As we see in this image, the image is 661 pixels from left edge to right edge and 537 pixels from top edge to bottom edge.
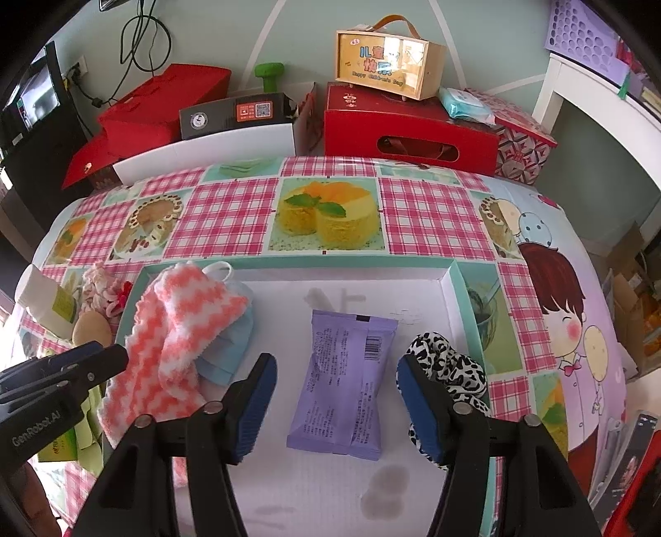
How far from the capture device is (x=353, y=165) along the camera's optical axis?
0.307 metres

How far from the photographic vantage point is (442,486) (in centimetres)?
13.2

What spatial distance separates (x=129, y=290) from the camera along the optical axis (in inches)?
7.83

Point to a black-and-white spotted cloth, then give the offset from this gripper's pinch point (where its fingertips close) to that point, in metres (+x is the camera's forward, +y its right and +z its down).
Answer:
(450, 368), offset (0.024, 0.077, 0.015)

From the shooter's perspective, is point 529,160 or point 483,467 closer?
point 483,467

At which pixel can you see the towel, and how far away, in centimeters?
[182,331], 13.6 centimeters

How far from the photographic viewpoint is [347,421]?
146mm

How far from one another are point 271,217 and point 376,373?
194mm

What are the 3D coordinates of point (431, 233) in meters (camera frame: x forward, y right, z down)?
(0.251, 0.102, -0.062)

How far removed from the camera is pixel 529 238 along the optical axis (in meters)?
0.252

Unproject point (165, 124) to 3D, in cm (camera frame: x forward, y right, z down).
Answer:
(29.2, -29.2, -28.7)

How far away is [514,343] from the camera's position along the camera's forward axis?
0.189 metres

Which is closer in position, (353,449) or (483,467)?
(483,467)

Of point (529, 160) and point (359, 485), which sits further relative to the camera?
point (529, 160)

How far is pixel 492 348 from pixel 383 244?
0.143m

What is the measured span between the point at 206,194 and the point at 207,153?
130 mm

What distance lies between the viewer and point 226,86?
423 millimetres

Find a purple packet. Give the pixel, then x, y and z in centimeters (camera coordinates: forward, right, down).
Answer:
(347, 384), at (16.0, 0.8, 6.2)

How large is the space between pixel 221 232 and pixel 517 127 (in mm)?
576

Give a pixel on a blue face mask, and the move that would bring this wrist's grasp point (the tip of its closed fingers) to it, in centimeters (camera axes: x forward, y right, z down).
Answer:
(231, 343), offset (4.3, -7.6, 0.1)

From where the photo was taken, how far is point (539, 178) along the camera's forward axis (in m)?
0.471
